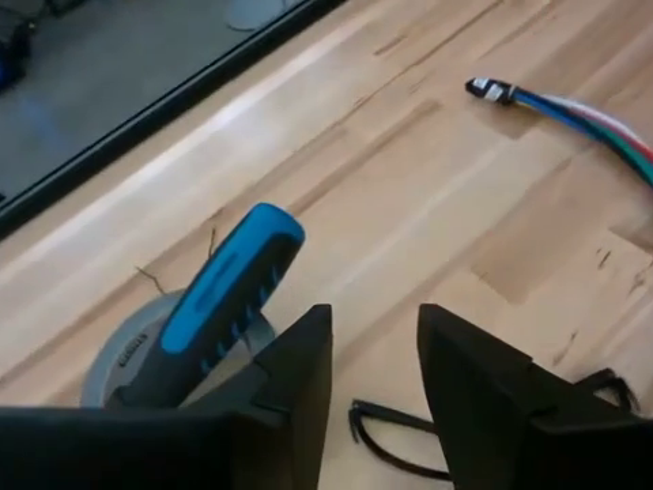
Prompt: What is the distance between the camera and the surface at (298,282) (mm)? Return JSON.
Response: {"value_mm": 316}

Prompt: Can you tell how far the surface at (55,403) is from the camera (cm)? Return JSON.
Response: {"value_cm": 30.6}

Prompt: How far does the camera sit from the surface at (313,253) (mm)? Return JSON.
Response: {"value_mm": 326}

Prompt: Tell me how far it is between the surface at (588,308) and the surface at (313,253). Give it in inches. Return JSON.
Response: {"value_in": 7.1}

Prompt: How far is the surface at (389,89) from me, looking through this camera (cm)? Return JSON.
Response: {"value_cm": 40.4}

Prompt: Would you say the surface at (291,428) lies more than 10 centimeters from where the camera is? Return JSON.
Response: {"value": false}

